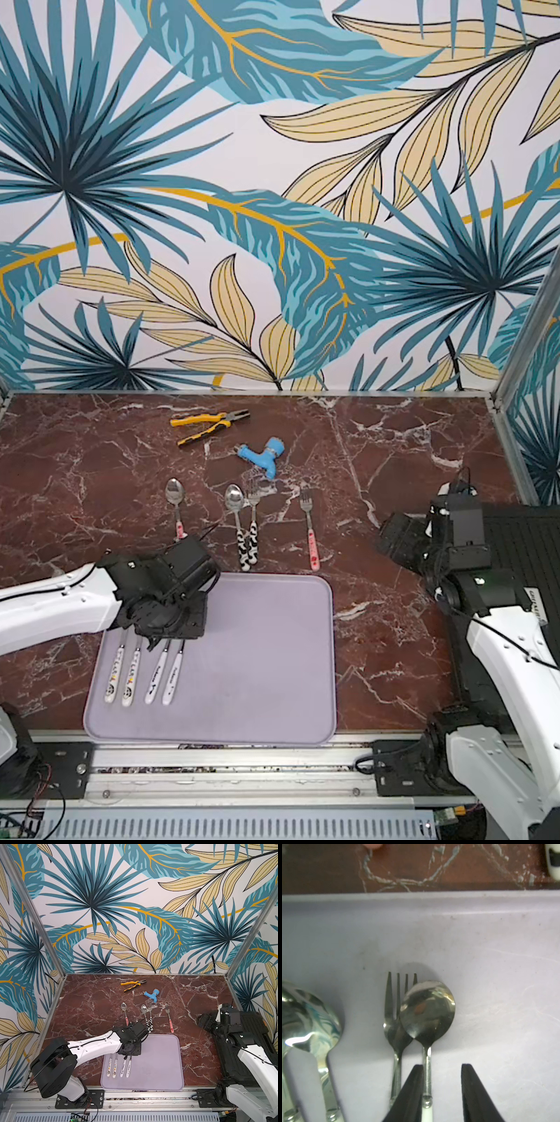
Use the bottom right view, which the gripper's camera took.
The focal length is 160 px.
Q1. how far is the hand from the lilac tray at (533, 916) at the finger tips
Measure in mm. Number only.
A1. 114

